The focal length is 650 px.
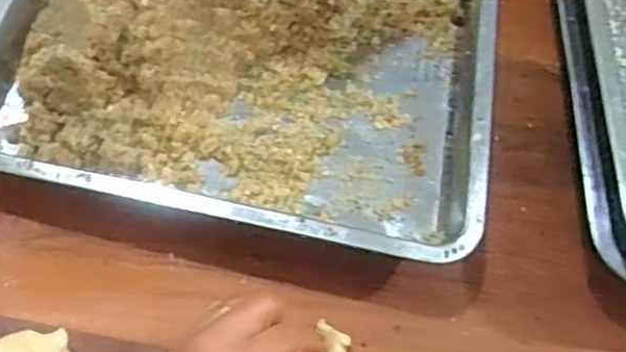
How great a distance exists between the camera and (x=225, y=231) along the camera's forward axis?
1.579 feet

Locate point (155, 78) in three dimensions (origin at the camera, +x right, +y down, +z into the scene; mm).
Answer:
(-121, -75, 486)

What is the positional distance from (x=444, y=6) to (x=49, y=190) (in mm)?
364

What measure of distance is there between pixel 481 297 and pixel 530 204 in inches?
3.44

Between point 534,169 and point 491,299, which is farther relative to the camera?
point 534,169

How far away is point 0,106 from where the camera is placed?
48.6 centimetres

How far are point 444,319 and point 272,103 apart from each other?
209 mm

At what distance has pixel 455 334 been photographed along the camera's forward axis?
18.36 inches

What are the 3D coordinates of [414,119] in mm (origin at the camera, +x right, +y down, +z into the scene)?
(81, -47, 531)

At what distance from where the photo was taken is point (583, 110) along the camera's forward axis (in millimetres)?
503

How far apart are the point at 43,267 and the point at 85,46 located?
0.163 metres

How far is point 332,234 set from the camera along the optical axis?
0.428 m

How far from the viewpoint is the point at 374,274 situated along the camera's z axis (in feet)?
1.575

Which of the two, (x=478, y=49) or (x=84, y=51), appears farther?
(x=478, y=49)

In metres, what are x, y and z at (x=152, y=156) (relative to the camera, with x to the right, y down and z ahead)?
(-0.121, -0.014, 0.475)

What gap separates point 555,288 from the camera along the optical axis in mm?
491

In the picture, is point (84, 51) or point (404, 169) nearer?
point (84, 51)

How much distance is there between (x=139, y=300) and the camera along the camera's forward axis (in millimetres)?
445

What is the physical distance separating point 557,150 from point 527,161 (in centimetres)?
2.9

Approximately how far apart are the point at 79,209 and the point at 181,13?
170 mm

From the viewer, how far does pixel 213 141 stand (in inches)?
19.44
